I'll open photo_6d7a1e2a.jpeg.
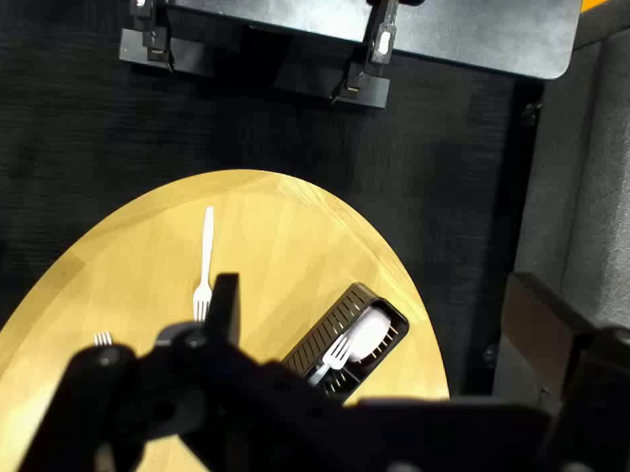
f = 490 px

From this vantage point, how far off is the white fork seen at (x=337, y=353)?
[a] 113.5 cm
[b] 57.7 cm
[b] 57.7 cm
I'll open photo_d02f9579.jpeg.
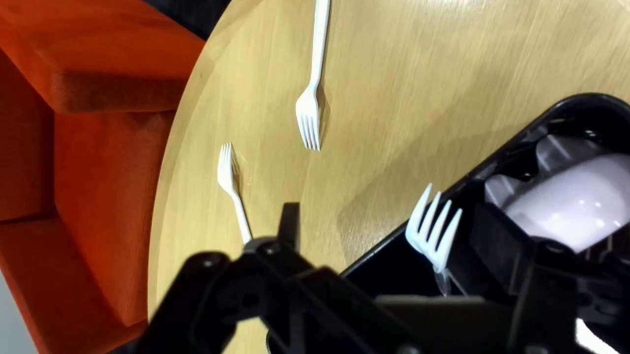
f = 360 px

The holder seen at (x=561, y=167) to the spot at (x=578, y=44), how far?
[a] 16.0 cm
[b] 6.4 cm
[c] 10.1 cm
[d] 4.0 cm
[c] 10.1 cm
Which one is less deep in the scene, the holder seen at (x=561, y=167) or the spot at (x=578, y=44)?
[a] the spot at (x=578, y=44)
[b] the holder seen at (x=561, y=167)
[b] the holder seen at (x=561, y=167)
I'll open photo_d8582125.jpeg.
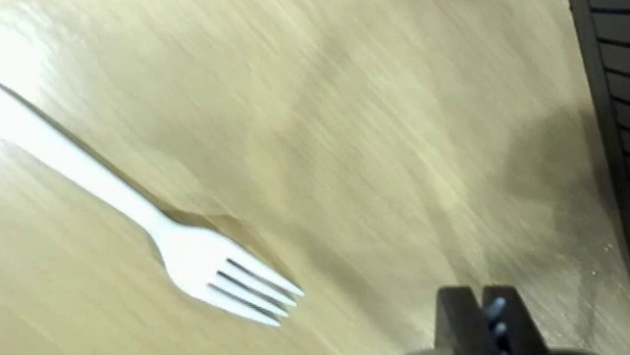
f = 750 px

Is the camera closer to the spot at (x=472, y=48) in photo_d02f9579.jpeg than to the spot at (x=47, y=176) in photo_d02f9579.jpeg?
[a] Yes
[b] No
[a] Yes
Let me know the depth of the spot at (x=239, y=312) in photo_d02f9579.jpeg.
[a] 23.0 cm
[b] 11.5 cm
[b] 11.5 cm
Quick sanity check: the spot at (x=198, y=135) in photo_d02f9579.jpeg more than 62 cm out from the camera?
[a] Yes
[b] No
[b] No
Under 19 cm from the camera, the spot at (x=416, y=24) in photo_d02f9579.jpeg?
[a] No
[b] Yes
[a] No
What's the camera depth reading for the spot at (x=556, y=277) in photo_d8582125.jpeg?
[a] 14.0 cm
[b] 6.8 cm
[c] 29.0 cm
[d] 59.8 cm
[c] 29.0 cm
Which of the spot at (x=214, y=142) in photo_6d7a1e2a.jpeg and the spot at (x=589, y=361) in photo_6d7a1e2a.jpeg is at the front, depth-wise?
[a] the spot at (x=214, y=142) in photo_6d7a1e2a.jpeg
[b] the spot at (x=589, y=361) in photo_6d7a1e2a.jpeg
[b] the spot at (x=589, y=361) in photo_6d7a1e2a.jpeg
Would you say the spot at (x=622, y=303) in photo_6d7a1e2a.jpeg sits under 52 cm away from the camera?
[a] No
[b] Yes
[a] No
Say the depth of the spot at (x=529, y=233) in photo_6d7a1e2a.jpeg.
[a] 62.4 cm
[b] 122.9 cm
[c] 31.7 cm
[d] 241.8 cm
[b] 122.9 cm
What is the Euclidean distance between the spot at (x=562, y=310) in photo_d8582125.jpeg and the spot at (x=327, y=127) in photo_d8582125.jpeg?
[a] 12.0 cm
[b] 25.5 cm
[a] 12.0 cm
